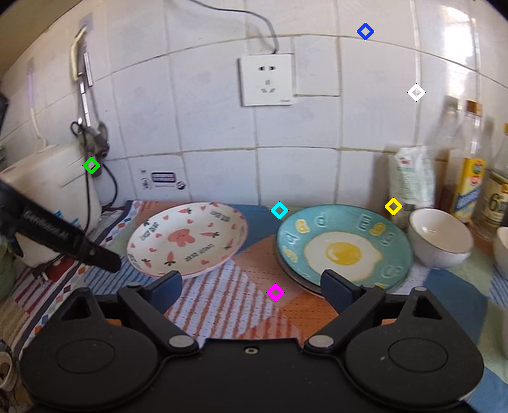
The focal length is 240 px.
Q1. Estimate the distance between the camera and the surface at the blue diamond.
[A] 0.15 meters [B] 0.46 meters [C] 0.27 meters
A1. C

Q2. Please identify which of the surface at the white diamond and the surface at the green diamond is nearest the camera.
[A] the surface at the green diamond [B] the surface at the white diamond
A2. B

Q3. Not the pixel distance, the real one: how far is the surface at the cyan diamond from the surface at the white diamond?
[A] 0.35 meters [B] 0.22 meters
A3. A

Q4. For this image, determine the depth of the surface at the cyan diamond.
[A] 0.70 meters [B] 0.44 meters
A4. B

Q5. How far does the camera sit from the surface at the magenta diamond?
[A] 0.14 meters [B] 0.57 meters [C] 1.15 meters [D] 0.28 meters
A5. D

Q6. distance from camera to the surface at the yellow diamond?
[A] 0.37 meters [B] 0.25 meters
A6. A

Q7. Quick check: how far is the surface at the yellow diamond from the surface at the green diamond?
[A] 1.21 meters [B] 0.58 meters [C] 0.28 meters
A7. B

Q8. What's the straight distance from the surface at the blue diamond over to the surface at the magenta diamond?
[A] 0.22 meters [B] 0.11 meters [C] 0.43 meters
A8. C

